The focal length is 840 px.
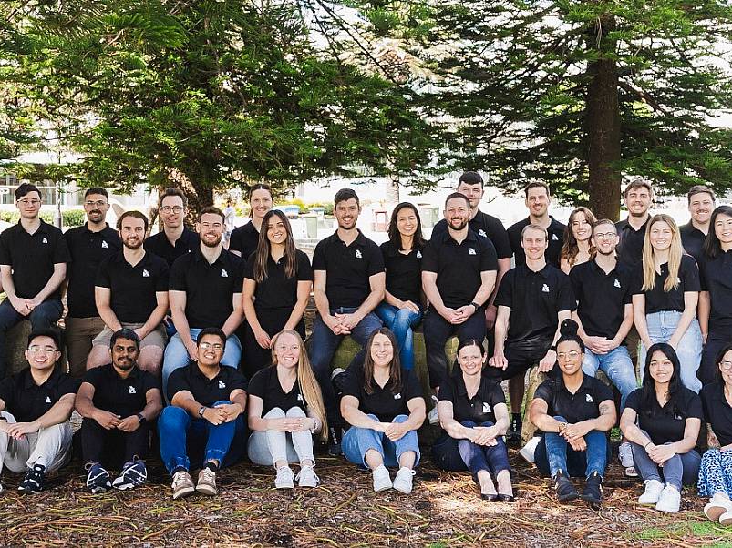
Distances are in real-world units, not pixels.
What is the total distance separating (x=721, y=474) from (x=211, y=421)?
3.11 meters

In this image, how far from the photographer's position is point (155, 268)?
6.19 m

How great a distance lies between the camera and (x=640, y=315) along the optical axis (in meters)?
5.75

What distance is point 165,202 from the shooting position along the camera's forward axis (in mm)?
6672

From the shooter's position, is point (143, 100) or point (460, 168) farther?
point (460, 168)

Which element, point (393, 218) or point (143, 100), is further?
point (143, 100)

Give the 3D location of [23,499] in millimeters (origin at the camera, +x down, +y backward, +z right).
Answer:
(1349, -5022, -2049)

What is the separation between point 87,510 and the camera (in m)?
4.82

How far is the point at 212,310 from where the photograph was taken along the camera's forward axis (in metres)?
6.10

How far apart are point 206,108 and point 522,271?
167 inches

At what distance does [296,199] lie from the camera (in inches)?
1626

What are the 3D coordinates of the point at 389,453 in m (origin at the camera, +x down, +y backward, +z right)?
(1.19, -5.52, 0.16)

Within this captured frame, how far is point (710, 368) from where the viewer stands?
18.1 feet

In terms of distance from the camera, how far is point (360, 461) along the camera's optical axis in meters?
5.53

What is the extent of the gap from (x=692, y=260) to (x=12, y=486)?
470 cm

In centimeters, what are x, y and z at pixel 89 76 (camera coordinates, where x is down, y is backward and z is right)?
(-195, -826, -272)

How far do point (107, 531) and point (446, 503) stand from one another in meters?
1.91

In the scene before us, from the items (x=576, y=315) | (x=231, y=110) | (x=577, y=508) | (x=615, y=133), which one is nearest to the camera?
(x=577, y=508)

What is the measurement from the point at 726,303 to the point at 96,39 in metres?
5.71

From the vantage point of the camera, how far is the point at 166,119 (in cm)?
849

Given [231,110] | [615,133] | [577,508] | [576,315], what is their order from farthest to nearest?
1. [615,133]
2. [231,110]
3. [576,315]
4. [577,508]

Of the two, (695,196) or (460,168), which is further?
(460,168)

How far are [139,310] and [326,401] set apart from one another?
152cm
